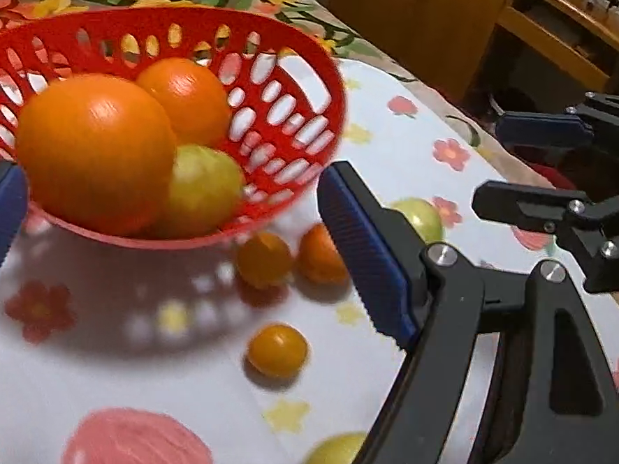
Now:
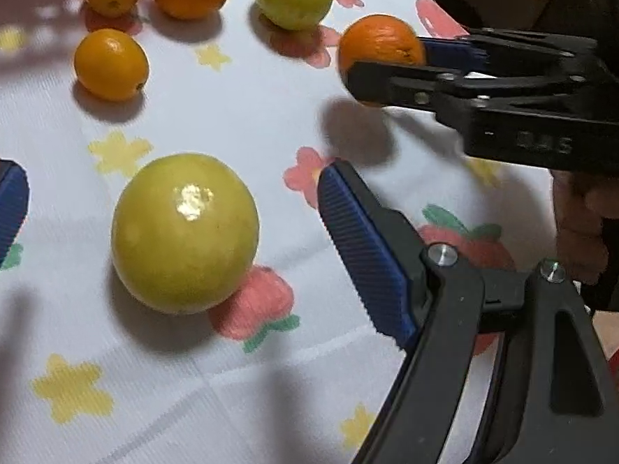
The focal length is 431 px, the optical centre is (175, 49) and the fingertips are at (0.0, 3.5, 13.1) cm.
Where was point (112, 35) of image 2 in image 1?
[279, 330]
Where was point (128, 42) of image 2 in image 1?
[291, 333]
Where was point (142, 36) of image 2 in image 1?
[291, 304]
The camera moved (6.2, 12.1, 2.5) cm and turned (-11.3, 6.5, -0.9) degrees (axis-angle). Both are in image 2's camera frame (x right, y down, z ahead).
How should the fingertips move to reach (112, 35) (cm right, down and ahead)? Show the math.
Match in image 1: (279, 330)
Lens distortion: too large to triangulate
Estimated depth ≈ 19.6 cm
Right of the camera = (x − centre x) × depth ÷ focal length = (112 − 175) × 19.6 ÷ 431 = -2.9 cm
Down from the camera = (y − centre y) × depth ÷ focal length = (35 − 49) × 19.6 ÷ 431 = -0.6 cm
From the fingertips = (right, down, depth) − fingertips = (-2.9, -0.6, 19.6) − (0.0, 3.5, 13.1) = (-2.9, -4.1, 6.5) cm
Between the fingers? no
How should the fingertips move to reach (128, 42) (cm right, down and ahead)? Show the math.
Match in image 1: (291, 333)
Lens distortion: too large to triangulate
Estimated depth ≈ 19.7 cm
Right of the camera = (x − centre x) × depth ÷ focal length = (128 − 175) × 19.7 ÷ 431 = -2.1 cm
Down from the camera = (y − centre y) × depth ÷ focal length = (42 − 49) × 19.7 ÷ 431 = -0.3 cm
From the fingertips = (right, down, depth) − fingertips = (-2.1, -0.3, 19.7) − (0.0, 3.5, 13.1) = (-2.1, -3.8, 6.6) cm
Between the fingers? no
